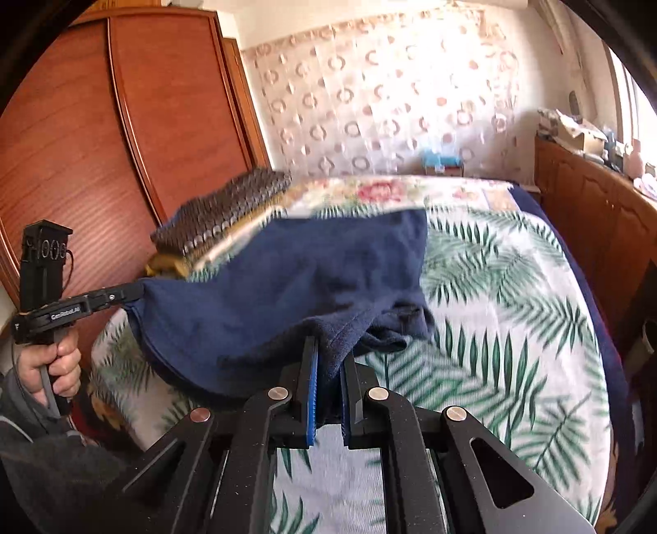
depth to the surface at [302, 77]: 158.3 cm
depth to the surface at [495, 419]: 12.2 cm
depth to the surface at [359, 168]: 194.6 cm
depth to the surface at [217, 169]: 109.6 cm
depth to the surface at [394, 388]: 16.4 cm
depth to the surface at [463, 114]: 136.5 cm
